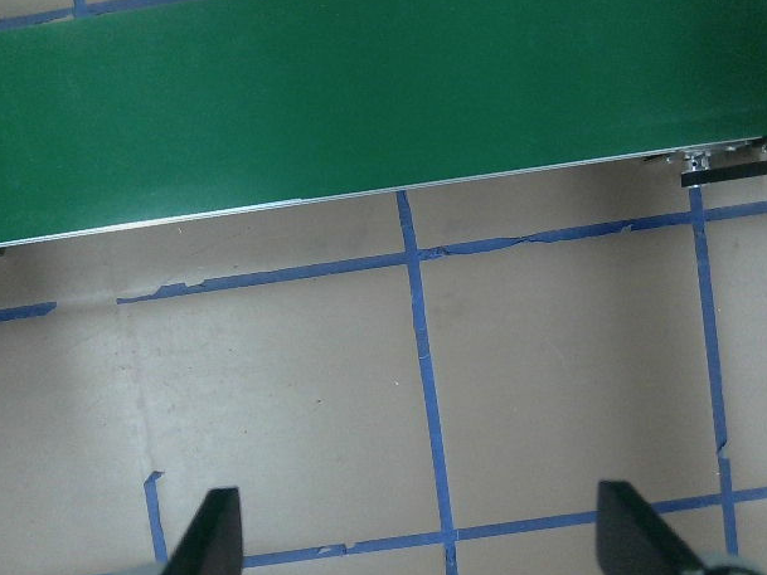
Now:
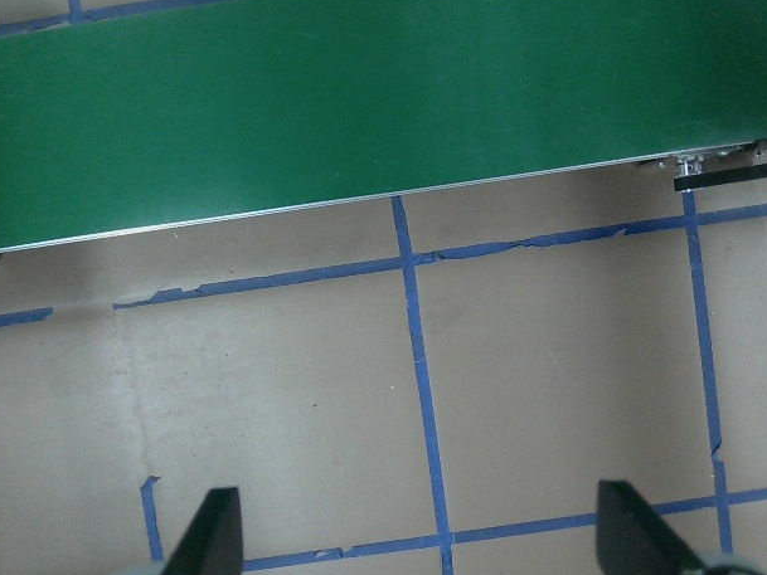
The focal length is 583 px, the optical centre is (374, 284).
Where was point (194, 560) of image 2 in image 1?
on the gripper
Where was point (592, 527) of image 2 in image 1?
[593, 526]
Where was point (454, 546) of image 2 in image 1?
[457, 543]
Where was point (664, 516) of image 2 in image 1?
[665, 515]
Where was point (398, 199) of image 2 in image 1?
[403, 194]
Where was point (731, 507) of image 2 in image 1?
[736, 505]
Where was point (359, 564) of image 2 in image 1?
[363, 560]
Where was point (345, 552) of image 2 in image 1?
[349, 549]
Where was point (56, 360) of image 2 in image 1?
[59, 355]
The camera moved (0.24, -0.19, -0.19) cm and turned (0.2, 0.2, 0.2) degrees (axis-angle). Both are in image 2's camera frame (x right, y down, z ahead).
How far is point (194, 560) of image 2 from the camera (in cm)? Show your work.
In image 1: it moves with the camera, so can't triangulate
Depth: about 11.3 cm
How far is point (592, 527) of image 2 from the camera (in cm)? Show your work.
In image 1: (593, 526)
Lens distortion: small
With the camera's turn undone = (593, 526) rotated by (-0.2, -0.2, -0.2) degrees = (592, 527)
Shift in x = 592 - 592 = 0 px, too small to triangulate
Depth: about 50.0 cm
